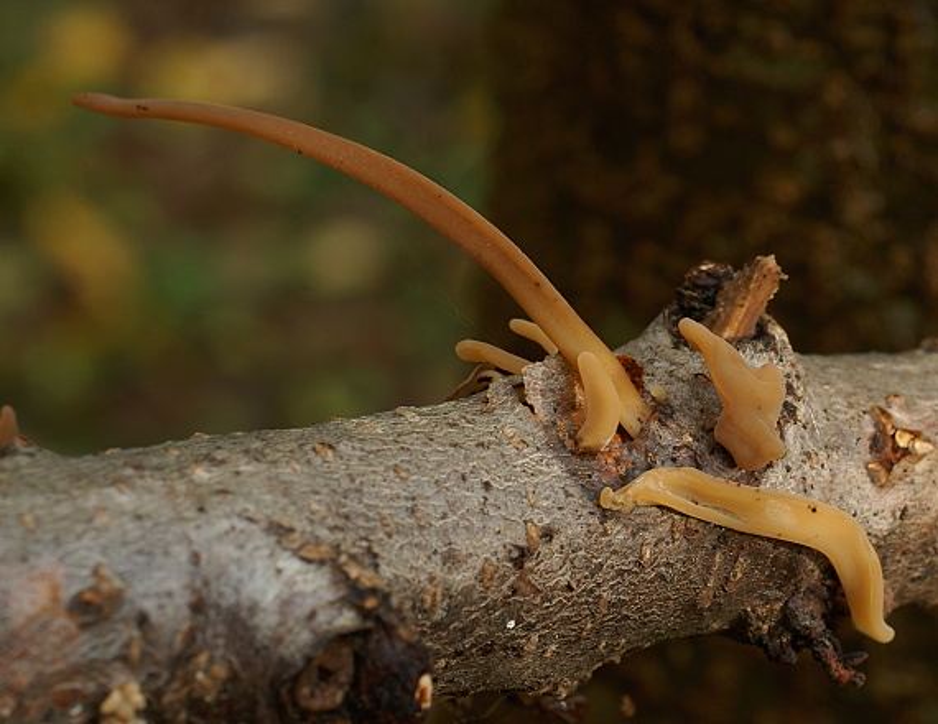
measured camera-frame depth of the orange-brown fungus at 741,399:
13.6 centimetres
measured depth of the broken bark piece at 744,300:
14.9 centimetres
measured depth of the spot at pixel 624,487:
13.2 centimetres
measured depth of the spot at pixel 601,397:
13.3 centimetres
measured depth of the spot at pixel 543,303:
13.7 centimetres
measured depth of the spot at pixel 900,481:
14.9 centimetres
